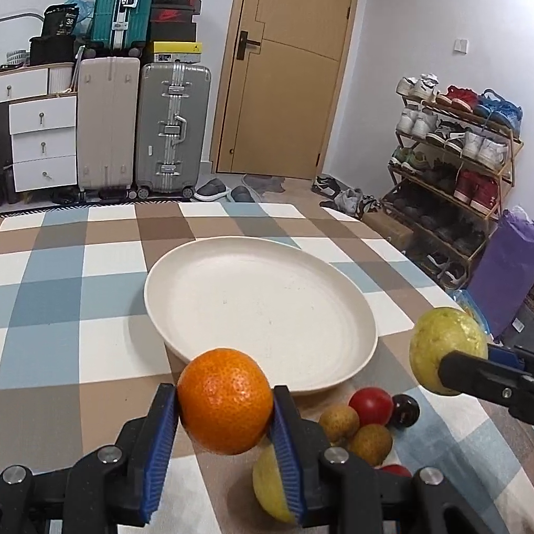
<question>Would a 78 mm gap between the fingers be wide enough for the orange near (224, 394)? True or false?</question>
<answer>True</answer>
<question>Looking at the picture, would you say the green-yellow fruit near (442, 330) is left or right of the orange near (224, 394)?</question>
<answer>Right</answer>
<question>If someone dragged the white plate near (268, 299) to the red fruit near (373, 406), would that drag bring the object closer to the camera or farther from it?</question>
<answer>Closer</answer>
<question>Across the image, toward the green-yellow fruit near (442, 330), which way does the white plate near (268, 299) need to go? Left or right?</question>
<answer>Right</answer>
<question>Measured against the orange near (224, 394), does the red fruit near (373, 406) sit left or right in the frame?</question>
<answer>Right</answer>
